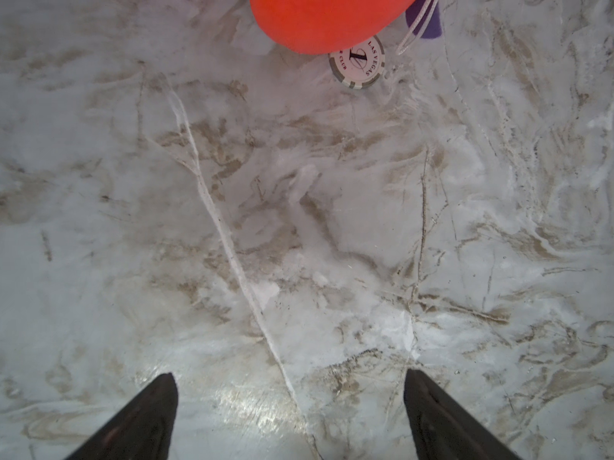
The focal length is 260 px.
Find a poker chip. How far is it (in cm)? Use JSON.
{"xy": [357, 61], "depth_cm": 18.0}
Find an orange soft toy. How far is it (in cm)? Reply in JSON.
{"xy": [323, 24], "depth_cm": 13.7}
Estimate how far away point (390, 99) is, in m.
0.19
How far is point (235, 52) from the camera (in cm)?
17.1
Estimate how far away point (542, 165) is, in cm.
20.5
